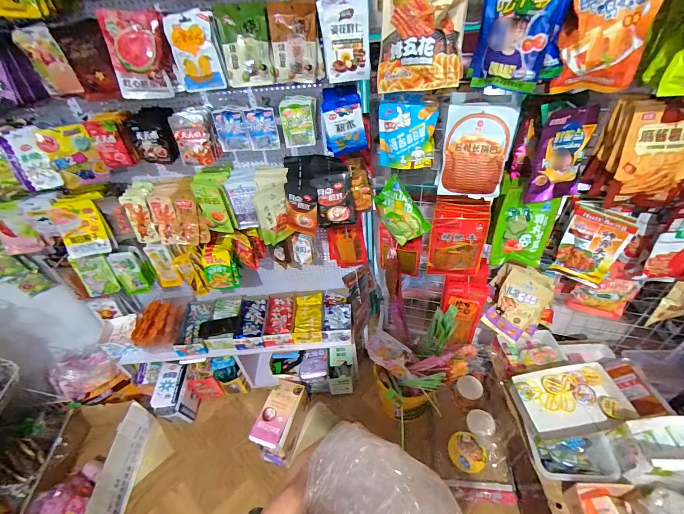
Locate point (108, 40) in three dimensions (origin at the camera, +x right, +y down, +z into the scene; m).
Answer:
(-0.504, -0.466, 0.706)

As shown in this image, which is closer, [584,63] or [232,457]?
[584,63]

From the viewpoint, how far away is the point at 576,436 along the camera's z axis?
2.929 ft

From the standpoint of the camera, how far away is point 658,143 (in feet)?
2.332

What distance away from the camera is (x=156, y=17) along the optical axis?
71.2 cm

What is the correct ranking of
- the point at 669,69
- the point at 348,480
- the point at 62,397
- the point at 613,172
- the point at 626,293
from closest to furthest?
the point at 348,480
the point at 669,69
the point at 613,172
the point at 626,293
the point at 62,397

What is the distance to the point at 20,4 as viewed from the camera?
64.7cm

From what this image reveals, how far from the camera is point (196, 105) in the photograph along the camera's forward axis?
0.917 metres

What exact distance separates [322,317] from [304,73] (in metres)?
0.922

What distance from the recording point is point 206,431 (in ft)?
4.521

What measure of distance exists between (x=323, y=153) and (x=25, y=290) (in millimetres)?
1105

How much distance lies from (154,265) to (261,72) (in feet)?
2.632

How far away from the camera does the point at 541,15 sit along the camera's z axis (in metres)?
0.594

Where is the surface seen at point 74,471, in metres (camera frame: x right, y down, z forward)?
(-1.002, 0.803, 1.230)

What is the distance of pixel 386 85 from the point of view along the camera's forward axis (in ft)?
2.458

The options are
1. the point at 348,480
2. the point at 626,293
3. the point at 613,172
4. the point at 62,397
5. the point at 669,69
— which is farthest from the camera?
the point at 62,397

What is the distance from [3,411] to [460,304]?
5.301 feet

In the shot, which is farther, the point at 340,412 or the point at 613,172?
the point at 340,412

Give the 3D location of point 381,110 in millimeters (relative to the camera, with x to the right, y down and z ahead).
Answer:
(102, -380, 835)

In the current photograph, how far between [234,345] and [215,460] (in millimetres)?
451

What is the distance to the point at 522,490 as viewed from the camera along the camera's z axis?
1.083 meters

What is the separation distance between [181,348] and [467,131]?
1.269 meters

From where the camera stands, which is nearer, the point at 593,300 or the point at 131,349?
the point at 593,300
